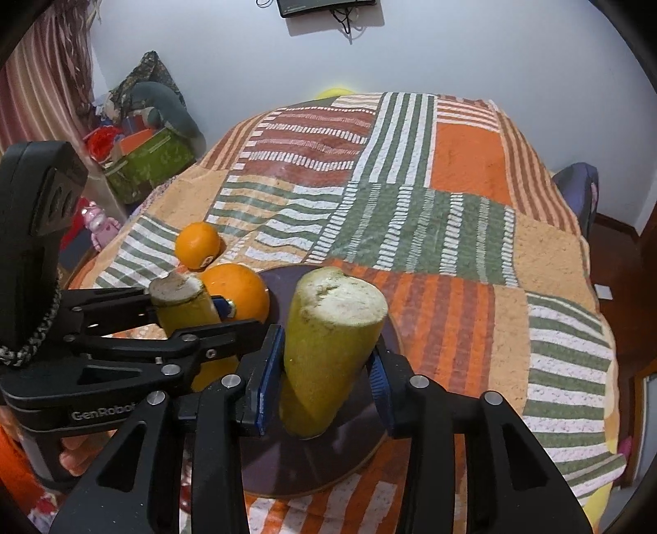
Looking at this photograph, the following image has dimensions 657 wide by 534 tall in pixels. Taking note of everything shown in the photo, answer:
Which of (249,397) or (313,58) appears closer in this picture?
(249,397)

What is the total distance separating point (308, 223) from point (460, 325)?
204 mm

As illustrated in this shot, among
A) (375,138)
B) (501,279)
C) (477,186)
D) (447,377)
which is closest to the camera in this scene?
(447,377)

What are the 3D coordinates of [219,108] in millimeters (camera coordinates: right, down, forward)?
(-570, -922, 1129)

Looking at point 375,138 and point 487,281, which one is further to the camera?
point 375,138

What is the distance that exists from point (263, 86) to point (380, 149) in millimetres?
1057

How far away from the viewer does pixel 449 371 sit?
15.6 cm

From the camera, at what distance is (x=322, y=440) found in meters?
0.139

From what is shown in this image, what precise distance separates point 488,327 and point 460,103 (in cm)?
44.5

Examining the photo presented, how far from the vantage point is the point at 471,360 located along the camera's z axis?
156 mm

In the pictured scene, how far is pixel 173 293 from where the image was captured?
118mm

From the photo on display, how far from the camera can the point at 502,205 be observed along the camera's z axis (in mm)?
242

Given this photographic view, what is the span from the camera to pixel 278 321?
210 mm

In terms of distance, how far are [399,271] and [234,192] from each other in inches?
10.51

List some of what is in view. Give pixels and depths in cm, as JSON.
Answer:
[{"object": "striped patchwork blanket", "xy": [411, 206], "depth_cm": 27.5}]

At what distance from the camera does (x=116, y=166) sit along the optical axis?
100.4cm

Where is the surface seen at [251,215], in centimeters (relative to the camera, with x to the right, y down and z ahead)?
(-9.7, -8.0, 33.9)

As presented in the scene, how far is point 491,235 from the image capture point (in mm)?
238
